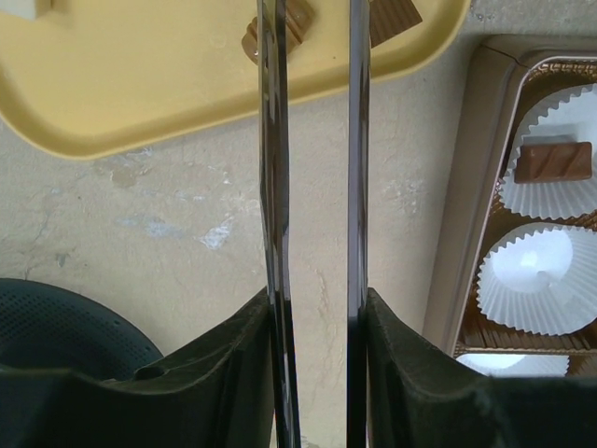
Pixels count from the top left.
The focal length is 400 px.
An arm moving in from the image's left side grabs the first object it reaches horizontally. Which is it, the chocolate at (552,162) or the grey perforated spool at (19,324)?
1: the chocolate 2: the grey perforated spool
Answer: 2
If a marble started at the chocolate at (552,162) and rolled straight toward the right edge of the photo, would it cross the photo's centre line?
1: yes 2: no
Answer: 2
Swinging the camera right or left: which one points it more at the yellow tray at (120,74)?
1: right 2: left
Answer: 2
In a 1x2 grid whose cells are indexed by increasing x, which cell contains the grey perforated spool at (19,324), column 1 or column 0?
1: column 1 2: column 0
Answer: 2
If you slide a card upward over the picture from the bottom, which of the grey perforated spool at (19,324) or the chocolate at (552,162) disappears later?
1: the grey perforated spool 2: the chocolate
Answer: 2
